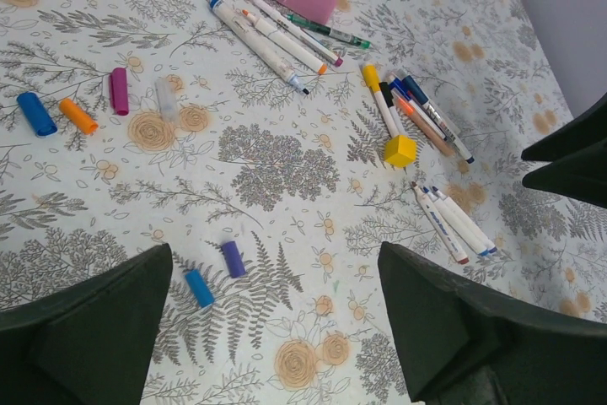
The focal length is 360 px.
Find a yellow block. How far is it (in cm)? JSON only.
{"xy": [400, 148], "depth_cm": 40.5}
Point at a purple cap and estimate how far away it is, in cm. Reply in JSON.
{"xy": [117, 79], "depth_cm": 31.0}
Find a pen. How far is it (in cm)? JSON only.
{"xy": [241, 29], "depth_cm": 38.4}
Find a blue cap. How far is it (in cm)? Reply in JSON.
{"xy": [34, 111], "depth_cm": 27.3}
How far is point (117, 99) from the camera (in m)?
0.307
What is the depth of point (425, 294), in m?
0.102
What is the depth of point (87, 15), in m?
0.328
